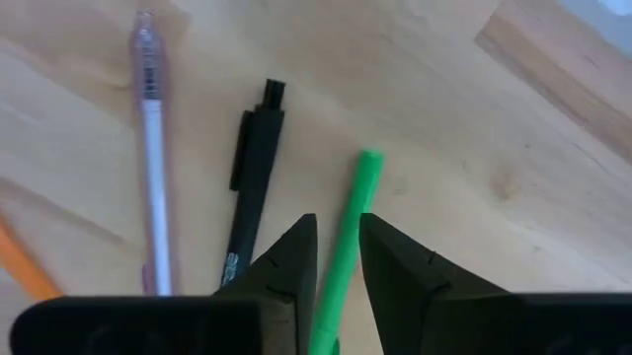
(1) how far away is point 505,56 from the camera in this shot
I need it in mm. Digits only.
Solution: 106
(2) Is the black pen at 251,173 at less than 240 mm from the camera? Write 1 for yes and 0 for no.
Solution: 1
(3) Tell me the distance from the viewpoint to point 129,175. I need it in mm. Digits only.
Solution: 120
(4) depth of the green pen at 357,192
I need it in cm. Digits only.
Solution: 11.7
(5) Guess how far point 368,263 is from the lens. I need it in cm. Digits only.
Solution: 9.5
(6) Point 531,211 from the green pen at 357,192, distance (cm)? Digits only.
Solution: 7.0
